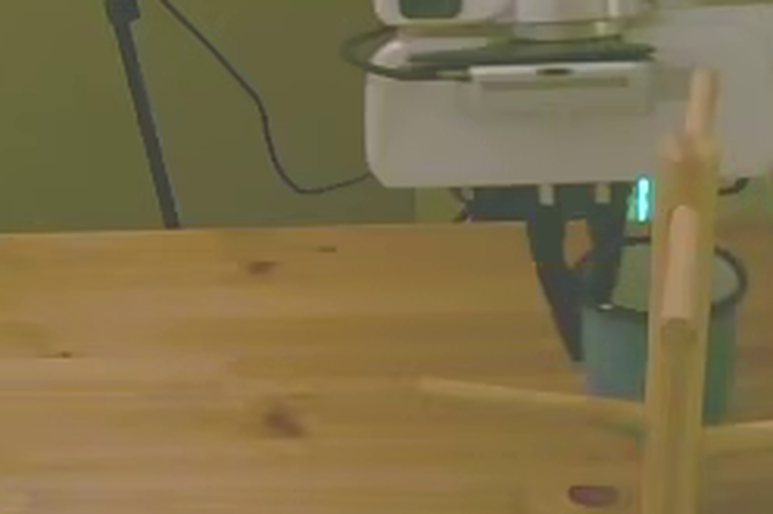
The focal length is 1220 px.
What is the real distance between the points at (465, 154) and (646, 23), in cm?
10.6
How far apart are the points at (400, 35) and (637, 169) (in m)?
0.13
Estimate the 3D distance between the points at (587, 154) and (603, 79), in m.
0.04
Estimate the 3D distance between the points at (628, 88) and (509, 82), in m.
0.06
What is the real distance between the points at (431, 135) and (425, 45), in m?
0.04
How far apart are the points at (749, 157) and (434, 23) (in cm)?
15.9
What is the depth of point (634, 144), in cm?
58.1
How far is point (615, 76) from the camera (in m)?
0.57
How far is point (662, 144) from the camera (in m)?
0.58
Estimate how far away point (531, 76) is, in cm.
57.8
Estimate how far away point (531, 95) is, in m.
0.58
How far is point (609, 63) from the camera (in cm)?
57.0
